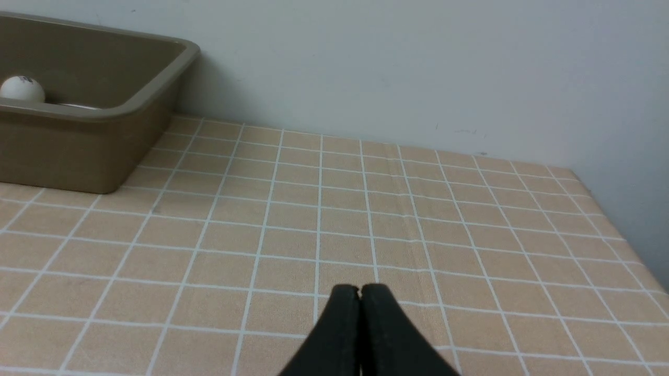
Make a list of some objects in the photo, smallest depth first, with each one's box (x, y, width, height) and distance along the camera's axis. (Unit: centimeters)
- white round object: [0, 76, 45, 26], 50.8 cm
- brown plastic bin: [0, 12, 199, 181], 55.6 cm

